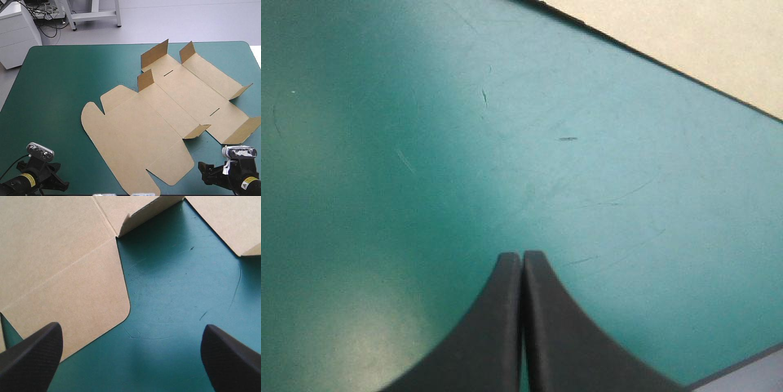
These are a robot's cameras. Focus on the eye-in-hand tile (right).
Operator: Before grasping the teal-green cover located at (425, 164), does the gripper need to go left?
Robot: yes
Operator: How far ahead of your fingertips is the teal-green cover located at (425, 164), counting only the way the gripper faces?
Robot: 10.5cm
